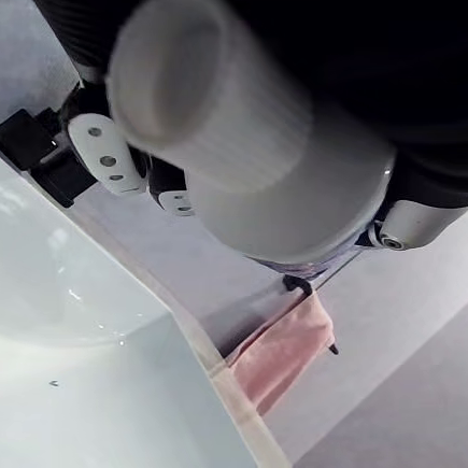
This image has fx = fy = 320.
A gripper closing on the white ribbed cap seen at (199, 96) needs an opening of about 1.1 inches.
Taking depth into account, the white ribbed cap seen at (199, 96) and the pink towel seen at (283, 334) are 29.3 inches apart.
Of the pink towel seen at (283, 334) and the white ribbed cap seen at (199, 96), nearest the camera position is the white ribbed cap.
